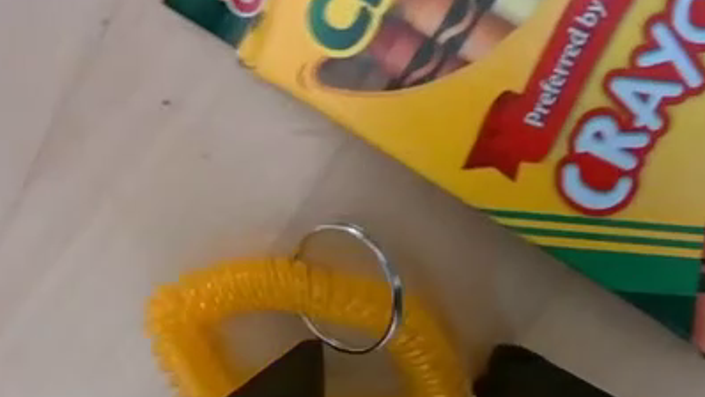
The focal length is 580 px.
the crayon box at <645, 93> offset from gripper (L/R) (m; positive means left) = -0.033
